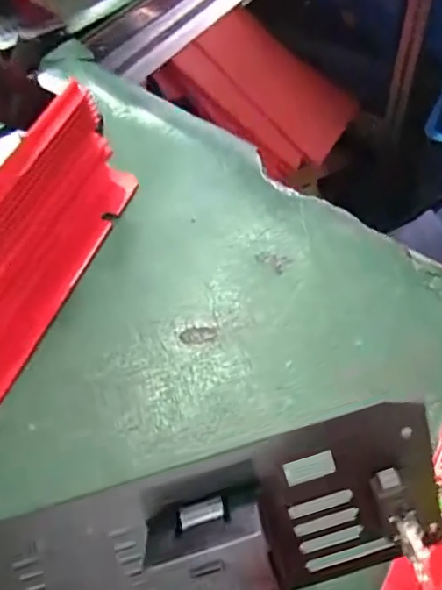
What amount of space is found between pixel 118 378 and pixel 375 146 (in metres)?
1.009

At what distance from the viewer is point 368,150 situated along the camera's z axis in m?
1.114

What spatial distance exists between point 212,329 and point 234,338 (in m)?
0.011

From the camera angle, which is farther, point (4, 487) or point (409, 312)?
point (409, 312)

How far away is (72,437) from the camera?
0.224 m

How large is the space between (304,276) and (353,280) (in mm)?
23

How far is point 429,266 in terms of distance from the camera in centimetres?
25.5

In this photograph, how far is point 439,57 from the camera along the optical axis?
937 millimetres

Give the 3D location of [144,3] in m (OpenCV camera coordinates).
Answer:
(-0.050, -0.198, 0.383)

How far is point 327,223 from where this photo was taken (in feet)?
0.889

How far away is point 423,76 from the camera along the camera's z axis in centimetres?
99.5

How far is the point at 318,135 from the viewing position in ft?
3.424

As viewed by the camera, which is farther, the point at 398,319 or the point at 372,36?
the point at 372,36

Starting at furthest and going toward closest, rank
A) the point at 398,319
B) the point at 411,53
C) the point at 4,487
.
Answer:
the point at 411,53 → the point at 398,319 → the point at 4,487

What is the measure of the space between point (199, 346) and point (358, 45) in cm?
94.9

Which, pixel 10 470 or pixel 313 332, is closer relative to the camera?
pixel 10 470

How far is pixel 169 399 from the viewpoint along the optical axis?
230 millimetres

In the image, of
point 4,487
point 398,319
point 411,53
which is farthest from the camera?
point 411,53

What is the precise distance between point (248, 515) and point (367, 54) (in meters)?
1.036

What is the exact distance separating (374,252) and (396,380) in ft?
0.222

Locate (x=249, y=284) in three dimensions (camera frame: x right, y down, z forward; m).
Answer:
(0.014, -0.005, 0.254)

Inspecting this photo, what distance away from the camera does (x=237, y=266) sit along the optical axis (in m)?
0.263

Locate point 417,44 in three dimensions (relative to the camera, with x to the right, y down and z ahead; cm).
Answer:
(34.9, -44.3, 93.7)
